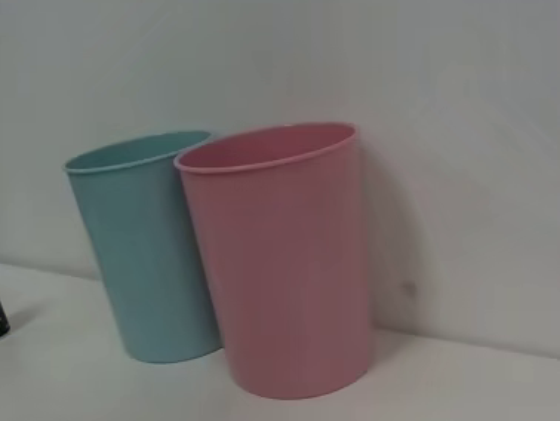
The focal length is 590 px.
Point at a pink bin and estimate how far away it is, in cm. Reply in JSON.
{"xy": [282, 239], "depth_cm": 46.5}
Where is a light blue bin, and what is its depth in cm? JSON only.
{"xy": [137, 217], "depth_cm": 56.0}
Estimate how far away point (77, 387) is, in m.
0.627
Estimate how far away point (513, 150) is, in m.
0.473
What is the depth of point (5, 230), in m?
1.013
